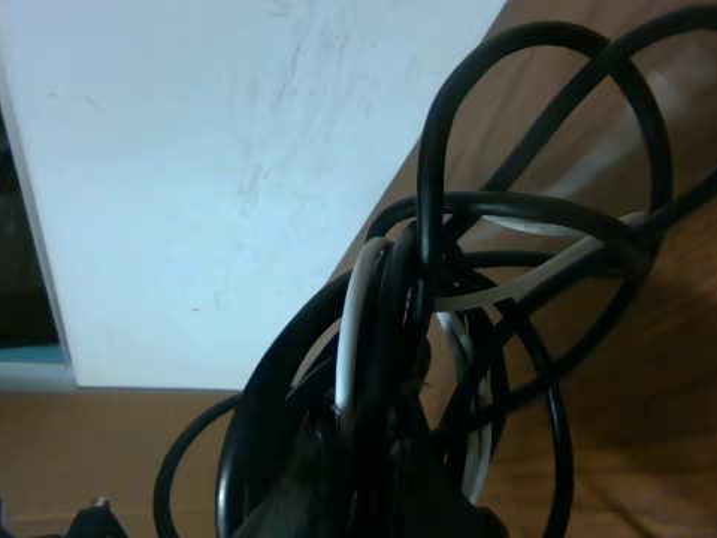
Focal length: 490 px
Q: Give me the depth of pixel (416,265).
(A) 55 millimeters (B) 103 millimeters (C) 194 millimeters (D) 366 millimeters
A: B
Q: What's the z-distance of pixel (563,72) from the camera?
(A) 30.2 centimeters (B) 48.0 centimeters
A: A
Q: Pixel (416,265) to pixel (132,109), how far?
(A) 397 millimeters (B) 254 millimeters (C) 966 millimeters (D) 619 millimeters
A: A
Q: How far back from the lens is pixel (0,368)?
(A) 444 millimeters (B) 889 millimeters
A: B
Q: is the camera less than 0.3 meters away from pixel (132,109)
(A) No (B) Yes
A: A
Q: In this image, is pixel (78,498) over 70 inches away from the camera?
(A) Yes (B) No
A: B
